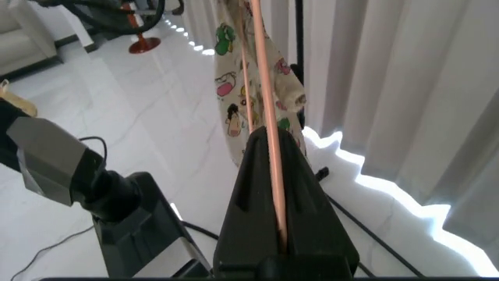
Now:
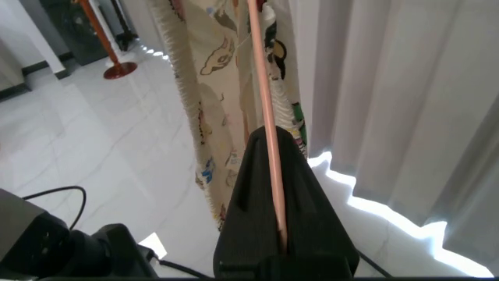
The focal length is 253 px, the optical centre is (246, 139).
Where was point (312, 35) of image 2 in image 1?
[330, 13]
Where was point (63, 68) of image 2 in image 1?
[92, 42]
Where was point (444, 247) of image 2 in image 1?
[443, 228]
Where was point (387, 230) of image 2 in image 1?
[390, 208]
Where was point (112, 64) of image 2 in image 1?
[137, 39]
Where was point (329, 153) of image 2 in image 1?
[340, 133]
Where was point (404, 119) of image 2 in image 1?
[414, 100]
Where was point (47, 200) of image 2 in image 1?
hidden
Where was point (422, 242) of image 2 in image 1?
[423, 221]
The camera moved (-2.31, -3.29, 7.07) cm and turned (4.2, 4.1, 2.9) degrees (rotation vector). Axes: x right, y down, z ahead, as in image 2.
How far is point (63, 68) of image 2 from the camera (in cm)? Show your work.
Same point in image 1: (92, 42)
Lens distortion: small
Corrected for the turn = (92, 42) rotated by (-4.2, -4.1, -2.9) degrees = (66, 67)
Parallax in x = 66 - 63 = 3 px, too small to triangulate
Depth by eye ≈ 298.1 cm
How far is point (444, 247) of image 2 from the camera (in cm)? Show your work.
Same point in image 1: (443, 228)
Lens distortion: too large to triangulate
Depth by eye ≈ 101.8 cm
